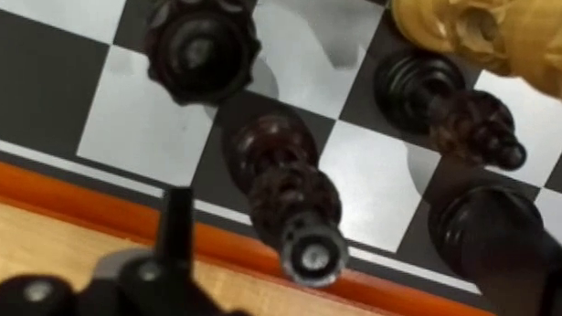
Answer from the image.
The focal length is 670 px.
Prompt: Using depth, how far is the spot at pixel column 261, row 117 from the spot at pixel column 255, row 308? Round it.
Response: 0.09 m.

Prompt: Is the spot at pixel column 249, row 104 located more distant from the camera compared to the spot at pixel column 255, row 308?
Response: No.

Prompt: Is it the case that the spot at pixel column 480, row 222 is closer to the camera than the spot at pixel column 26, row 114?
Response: Yes.

